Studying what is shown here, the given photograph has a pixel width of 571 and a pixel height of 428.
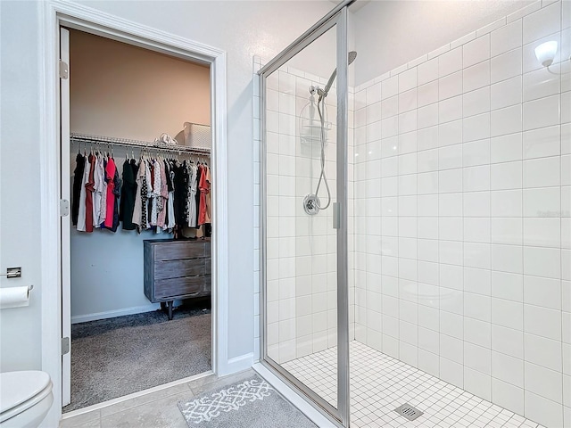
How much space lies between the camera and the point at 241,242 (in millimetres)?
2197

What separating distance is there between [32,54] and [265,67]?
1.29 m

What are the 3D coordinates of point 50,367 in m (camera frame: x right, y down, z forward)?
(-1.20, 0.79, 1.60)

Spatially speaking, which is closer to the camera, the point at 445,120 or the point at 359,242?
the point at 445,120

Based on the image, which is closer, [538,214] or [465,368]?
[538,214]

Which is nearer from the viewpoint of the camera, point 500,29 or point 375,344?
point 500,29

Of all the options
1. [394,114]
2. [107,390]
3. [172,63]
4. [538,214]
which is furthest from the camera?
[172,63]

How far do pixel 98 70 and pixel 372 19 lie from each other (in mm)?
2715

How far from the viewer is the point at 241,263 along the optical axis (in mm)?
2197

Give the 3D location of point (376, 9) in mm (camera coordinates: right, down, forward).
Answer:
(748, -1676, 2564)

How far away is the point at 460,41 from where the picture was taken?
1.97 m

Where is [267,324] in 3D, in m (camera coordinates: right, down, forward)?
(-0.13, 0.79, 2.26)

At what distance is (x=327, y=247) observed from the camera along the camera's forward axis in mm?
1895

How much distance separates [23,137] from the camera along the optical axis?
5.07ft

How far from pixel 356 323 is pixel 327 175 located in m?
1.42

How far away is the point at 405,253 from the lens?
2.34 m

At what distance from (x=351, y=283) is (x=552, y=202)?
1328 millimetres

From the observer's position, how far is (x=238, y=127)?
85.7 inches

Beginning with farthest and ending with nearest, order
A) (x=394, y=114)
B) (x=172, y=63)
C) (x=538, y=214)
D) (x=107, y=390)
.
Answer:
(x=172, y=63) > (x=394, y=114) > (x=107, y=390) > (x=538, y=214)

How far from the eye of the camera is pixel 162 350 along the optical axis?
8.18 ft

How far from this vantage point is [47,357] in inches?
62.6

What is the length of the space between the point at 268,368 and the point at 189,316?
149 centimetres

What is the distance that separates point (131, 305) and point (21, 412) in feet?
7.57
